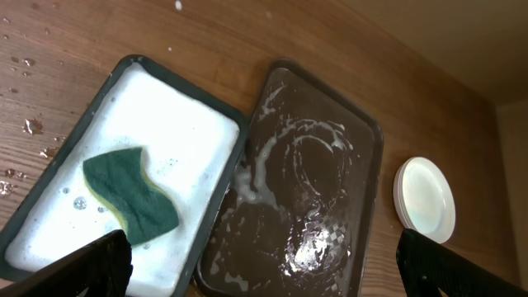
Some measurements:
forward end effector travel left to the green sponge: 17.8 cm.
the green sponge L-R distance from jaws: Left: 15.0 cm.
